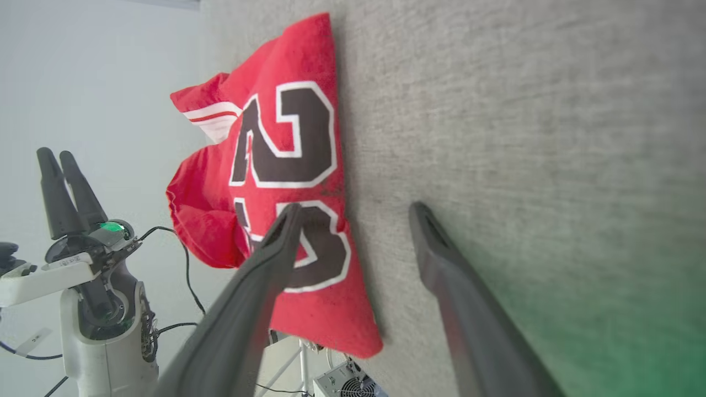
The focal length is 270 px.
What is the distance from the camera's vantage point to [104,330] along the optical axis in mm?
244

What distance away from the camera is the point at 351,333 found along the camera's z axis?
12.6 centimetres

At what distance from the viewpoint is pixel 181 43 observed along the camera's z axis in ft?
2.792

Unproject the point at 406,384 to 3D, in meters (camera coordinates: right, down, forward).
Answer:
(0.028, 0.098, 0.133)

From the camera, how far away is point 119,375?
0.810 feet

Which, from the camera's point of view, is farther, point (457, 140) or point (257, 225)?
point (257, 225)

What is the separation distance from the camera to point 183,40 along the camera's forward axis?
85.3 centimetres

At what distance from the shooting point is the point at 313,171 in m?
0.109

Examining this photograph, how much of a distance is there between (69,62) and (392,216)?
1083 mm

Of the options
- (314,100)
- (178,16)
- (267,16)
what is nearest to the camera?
(314,100)

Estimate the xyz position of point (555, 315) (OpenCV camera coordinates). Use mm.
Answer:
(52, 31, 66)

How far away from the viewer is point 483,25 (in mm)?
64

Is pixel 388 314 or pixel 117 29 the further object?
pixel 117 29

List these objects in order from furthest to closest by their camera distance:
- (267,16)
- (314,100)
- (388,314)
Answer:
(267,16) > (388,314) > (314,100)

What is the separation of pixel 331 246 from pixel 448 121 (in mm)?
70

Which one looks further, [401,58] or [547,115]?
[401,58]

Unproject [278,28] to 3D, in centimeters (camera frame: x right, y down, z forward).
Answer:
(-4.2, -9.4, 15.3)

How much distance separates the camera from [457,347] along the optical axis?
6.4 cm

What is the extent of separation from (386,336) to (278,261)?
3.40 inches

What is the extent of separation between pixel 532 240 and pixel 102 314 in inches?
13.78

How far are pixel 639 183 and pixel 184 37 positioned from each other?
1.121m

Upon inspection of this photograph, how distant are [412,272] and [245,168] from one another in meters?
0.092

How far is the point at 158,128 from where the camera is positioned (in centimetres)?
84.9
